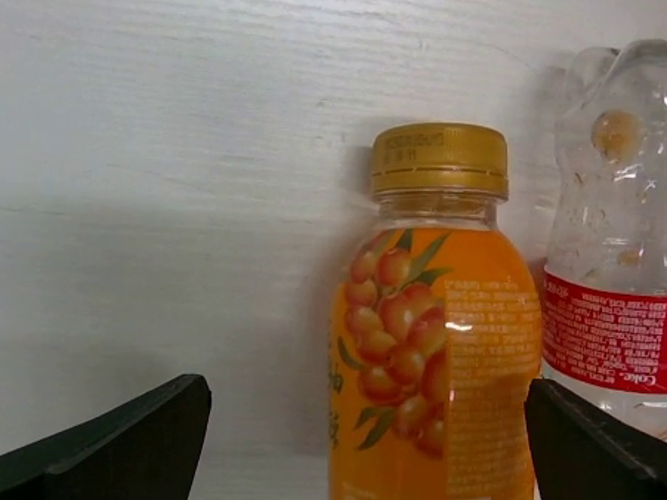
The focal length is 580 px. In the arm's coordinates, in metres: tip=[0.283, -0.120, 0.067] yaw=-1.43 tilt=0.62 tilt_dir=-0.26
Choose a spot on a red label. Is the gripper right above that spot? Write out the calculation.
Red label: at (641, 335)
Going straight down, the gripper lands at: (362, 386)
Error right in the image ≈ 0.079 m
Error up in the image ≈ 0.009 m
Image right, in the arm's axes = (cos(yaw), sin(yaw)) = (cos(-1.43), sin(-1.43)) = (0.140, -0.990)
Image up, in the arm's axes = (-sin(yaw), cos(yaw)) = (0.990, 0.140)
Move = error right · image right + error up · image up = 0.079 · (0.140, -0.990) + 0.009 · (0.990, 0.140) = (0.020, -0.077) m
New position = tip + move = (0.283, -0.120) + (0.020, -0.077) = (0.303, -0.197) m
Length of the move = √(0.020² + (-0.077)²) = 0.080 m
Lined up (within 0.02 m)? 0.080 ≥ 0.02, so no
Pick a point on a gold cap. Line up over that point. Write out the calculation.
Gold cap: at (439, 160)
Going straight down, the gripper lands at: (362, 386)
Error right in the image ≈ 0.023 m
Error up in the image ≈ 0.055 m
Image right, in the arm's axes = (cos(yaw), sin(yaw)) = (cos(-1.43), sin(-1.43)) = (0.140, -0.990)
Image up, in the arm's axes = (-sin(yaw), cos(yaw)) = (0.990, 0.140)
Move = error right · image right + error up · image up = 0.023 · (0.140, -0.990) + 0.055 · (0.990, 0.140) = (0.058, -0.015) m
New position = tip + move = (0.283, -0.120) + (0.058, -0.015) = (0.341, -0.135) m
Length of the move = √(0.058² + (-0.015)²) = 0.060 m
Lined up to begin with (within 0.02 m)? 0.060 ≥ 0.02, so no
